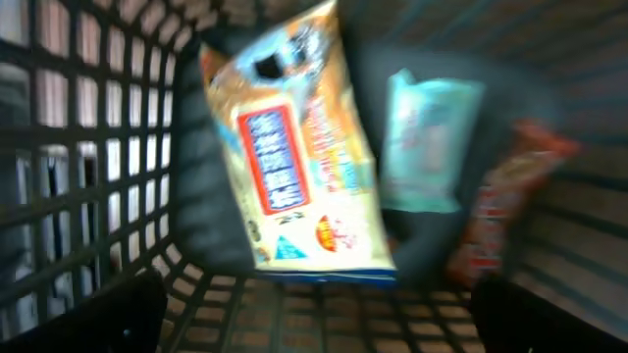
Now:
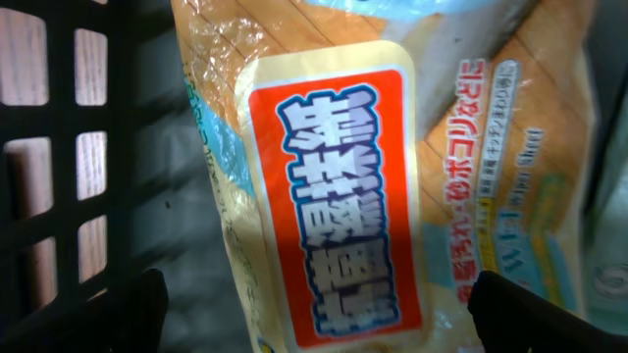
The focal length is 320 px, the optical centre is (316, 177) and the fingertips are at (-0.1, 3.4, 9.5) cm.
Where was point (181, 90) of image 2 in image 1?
[201, 118]
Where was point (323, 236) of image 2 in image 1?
[269, 167]
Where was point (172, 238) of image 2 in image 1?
[197, 191]
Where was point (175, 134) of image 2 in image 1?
[198, 138]
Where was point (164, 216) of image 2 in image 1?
[193, 179]
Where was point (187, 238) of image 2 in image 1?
[205, 190]
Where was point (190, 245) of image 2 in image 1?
[206, 194]
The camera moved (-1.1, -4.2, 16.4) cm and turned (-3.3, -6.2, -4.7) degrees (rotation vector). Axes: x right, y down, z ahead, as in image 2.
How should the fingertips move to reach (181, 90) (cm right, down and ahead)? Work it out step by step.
Same point in image 1: (201, 118)
Lens distortion: small
With the camera's turn undone = (201, 118) rotated by (3.3, 6.2, 4.7) degrees = (243, 93)
Parallax in x = 243 - 181 = 62 px
Pixels from centre = 243 - 316 = -73 px
Depth = (focal length * move right - pixels from centre * move ahead) / parallax = (320 * (-1.1) - (-73) * 16.4) / 62 = (-352 - (-1197.2)) / 62 = 845.2 / 62 = 13.6 cm
Right of the camera = (x - centre x) * depth / focal length = (181 - 316) * 13.6 / 320 = -5.7 cm
Down from the camera = (y - centre y) * depth / focal length = (90 - 177) * 13.6 / 320 = -3.7 cm
From the fingertips = (right, down, depth) - fingertips = (-5.7, -3.7, 13.6) - (-0.1, 3.4, 9.5) = (-5.6, -7.1, 4.1) cm
Between the fingers? no
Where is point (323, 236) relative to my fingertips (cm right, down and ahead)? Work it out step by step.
Same point in image 1: (269, 167)
Lens distortion: small
With the camera's turn undone = (269, 167) rotated by (3.3, 6.2, 4.7) degrees = (306, 146)
Parallax in y = 146 - 236 = -90 px
Pixels from centre = 146 - 177 = -31 px
Depth = (focal length * move down - pixels from centre * move ahead) / parallax = (320 * (-4.2) - (-31) * 16.4) / (-90) = (-1344 - (-508.4)) / (-90) = -835.6 / (-90) = 9.3 cm
Right of the camera = (x - centre x) * depth / focal length = (323 - 316) * 9.3 / 320 = 0.2 cm
Down from the camera = (y - centre y) * depth / focal length = (236 - 177) * 9.3 / 320 = 1.7 cm
From the fingertips = (right, down, depth) - fingertips = (0.2, 1.7, 9.3) - (-0.1, 3.4, 9.5) = (0.3, -1.7, -0.2) cm
Between the fingers? maybe
